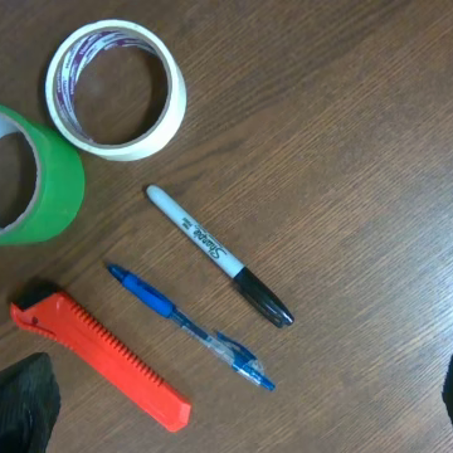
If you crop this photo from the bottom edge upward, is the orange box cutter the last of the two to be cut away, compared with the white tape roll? no
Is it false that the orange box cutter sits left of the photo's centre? no
